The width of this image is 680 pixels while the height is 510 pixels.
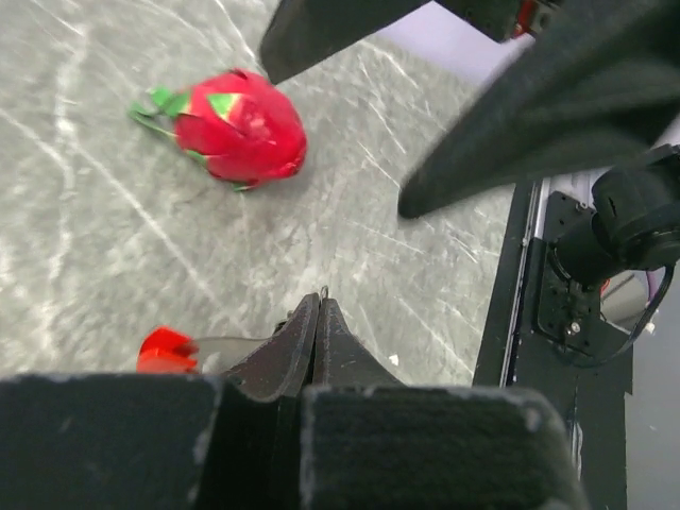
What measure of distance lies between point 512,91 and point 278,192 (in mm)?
331

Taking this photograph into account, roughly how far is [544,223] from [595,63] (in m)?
0.425

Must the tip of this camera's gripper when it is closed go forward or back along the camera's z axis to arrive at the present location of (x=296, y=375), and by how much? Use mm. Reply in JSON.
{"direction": "back", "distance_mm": 69}

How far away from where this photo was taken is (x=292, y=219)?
39.4cm

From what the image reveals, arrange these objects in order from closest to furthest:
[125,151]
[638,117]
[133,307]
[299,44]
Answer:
1. [638,117]
2. [299,44]
3. [133,307]
4. [125,151]

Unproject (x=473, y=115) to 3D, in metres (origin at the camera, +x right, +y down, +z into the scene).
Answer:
(0.031, -0.032, 0.094)

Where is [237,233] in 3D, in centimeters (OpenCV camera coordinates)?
(-9.0, -2.2, 37.2)

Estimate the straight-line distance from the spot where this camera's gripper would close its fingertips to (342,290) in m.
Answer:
0.224

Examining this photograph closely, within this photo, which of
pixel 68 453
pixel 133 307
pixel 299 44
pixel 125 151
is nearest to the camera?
pixel 68 453

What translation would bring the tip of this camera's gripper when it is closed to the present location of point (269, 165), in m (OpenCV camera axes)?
(-0.051, -0.094, 0.194)

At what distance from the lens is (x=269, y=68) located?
0.143 m

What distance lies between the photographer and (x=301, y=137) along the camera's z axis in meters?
0.347

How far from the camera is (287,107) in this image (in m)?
0.345

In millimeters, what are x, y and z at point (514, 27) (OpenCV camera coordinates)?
(61, -80, 143)

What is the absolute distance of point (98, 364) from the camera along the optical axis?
0.292m

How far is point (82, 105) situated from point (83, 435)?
17.87 inches

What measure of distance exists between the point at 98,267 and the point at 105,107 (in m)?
0.173

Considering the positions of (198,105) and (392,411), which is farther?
(198,105)

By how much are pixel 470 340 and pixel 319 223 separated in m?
0.178

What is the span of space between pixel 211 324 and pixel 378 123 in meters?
0.305

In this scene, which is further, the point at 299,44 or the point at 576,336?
the point at 576,336

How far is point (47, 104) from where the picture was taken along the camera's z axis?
0.383 meters

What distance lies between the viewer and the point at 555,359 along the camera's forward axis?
393mm

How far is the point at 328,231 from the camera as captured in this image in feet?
1.309

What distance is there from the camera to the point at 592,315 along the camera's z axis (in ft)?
1.387

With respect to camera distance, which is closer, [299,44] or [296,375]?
[296,375]

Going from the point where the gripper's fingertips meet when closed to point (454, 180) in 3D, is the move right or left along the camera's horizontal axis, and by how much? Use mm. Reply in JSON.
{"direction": "right", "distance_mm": 33}
